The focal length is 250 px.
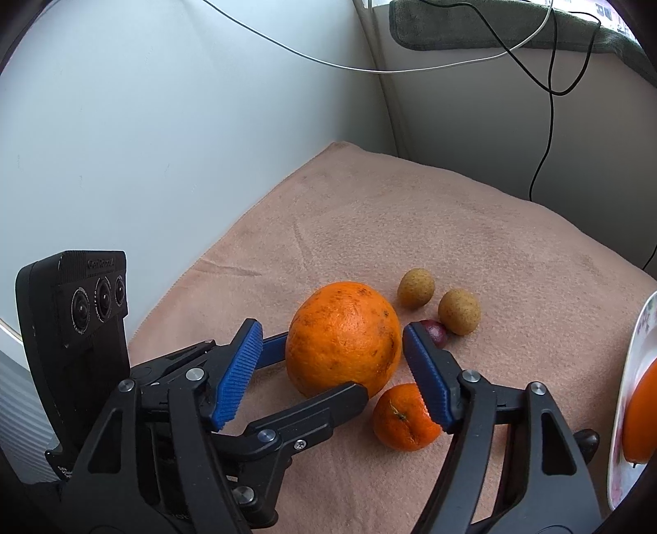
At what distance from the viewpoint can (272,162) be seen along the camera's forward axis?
0.284 meters

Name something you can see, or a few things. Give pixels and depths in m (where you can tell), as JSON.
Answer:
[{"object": "small dark red fruit", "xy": [436, 332]}, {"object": "large orange", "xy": [345, 357], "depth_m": 0.103}, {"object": "small mandarin", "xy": [405, 417], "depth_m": 0.104}, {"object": "plate", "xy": [632, 349]}]

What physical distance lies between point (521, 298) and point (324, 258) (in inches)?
6.41

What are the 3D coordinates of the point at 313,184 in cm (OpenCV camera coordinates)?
(-2.0, -8.8, 28.7)

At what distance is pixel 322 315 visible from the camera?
0.112 metres

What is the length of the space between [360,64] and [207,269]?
14.10 inches

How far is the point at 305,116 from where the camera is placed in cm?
28.4

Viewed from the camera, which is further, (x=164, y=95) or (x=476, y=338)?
(x=164, y=95)

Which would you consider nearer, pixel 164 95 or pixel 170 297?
pixel 164 95

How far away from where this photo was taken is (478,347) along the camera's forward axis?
0.134 m

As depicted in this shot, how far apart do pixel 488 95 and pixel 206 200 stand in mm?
370

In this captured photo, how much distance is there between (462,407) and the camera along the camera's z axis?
6.1 cm

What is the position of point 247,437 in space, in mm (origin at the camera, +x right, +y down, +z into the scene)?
(-29, 62, 68)

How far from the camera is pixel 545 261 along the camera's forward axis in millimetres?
143

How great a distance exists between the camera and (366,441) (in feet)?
0.406

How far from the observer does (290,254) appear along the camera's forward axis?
0.769ft

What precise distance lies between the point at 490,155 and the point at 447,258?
0.239m

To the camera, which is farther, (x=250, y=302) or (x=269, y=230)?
(x=269, y=230)
